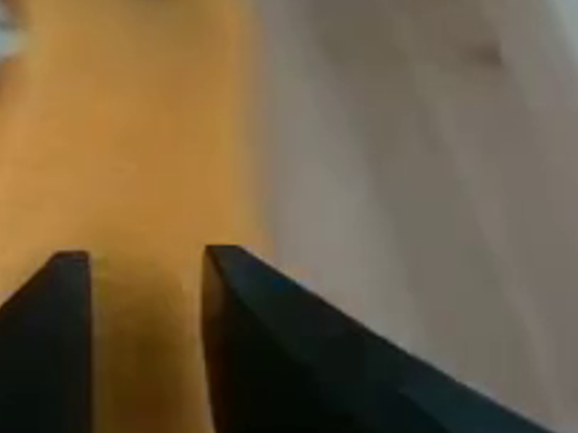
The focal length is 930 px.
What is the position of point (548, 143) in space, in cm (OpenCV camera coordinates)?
(3.8, -1.2, 15.5)

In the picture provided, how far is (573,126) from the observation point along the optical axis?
15.6 cm

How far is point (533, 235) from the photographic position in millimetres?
150

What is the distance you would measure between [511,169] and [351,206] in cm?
2.5

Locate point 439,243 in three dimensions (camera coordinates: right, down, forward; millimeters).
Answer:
(21, 4, 148)

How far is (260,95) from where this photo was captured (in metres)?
0.152

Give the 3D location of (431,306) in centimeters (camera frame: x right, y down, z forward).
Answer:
(1.9, 1.3, 14.5)

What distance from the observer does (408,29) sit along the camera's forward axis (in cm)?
15.9

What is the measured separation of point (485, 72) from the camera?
0.517 feet

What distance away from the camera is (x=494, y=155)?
153 mm

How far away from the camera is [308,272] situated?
14.4cm

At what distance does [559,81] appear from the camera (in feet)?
0.520

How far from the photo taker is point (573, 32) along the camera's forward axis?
0.529ft
